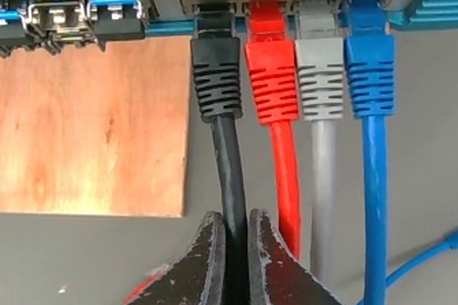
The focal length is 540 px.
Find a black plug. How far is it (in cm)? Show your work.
Location: (215, 69)
Opposite edges: (193, 64), (240, 63)
Size in pixels = √((240 - 193)² + (64 - 63)²) = 47 px
Actual size ≈ 1.3 cm
Depth = focal length · actual size / size in pixels = 540 · 1.3 / 47 = 14.9 cm
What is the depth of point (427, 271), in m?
0.42
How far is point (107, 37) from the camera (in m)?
0.14
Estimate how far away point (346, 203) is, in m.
0.42
